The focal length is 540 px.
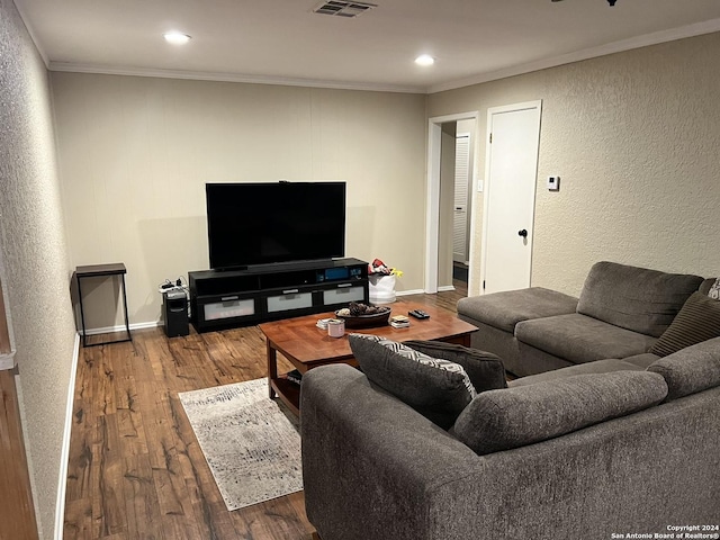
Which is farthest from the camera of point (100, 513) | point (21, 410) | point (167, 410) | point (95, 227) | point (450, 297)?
point (450, 297)

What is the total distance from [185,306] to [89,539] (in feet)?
9.14

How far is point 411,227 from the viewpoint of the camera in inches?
252

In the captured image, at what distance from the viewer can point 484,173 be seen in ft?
17.8

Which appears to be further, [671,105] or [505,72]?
[505,72]

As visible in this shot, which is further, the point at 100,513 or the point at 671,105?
the point at 671,105

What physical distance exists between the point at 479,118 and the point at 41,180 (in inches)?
153

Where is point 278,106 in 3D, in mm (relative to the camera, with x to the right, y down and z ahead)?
(-820, -1645, 5445)

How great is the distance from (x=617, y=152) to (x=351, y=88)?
282 cm

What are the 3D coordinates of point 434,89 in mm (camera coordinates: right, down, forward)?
(825, -1992, 5977)

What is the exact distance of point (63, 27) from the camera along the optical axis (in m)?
3.36

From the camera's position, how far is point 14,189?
2199 millimetres

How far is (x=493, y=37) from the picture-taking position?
12.1 ft

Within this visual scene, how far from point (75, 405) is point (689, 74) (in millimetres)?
4501

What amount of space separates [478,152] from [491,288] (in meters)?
1.39

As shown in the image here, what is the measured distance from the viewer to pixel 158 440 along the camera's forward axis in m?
3.03

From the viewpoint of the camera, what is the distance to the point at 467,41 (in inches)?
149

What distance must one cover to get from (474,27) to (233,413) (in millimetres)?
2834

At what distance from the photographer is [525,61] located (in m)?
4.56

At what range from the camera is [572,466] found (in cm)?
166

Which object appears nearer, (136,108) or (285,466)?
(285,466)

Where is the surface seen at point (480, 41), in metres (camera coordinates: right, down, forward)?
(0.84, -1.60, 3.78)

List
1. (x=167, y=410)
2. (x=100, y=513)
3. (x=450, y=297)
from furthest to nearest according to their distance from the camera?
(x=450, y=297) → (x=167, y=410) → (x=100, y=513)
